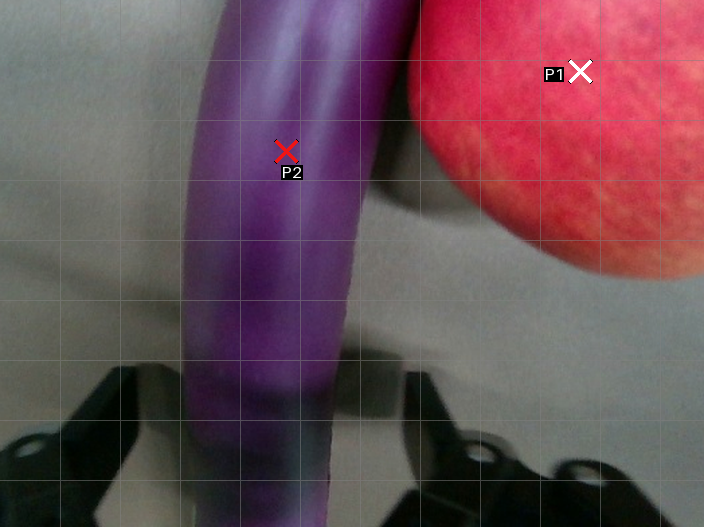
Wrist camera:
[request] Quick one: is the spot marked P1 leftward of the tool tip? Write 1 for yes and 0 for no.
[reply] 0
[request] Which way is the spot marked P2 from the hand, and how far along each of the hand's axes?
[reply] Travel 0.7 cm to the right, 7.9 cm up and 6.2 cm back.
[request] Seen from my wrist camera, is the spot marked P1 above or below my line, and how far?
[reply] Approximately 9.0 cm up.
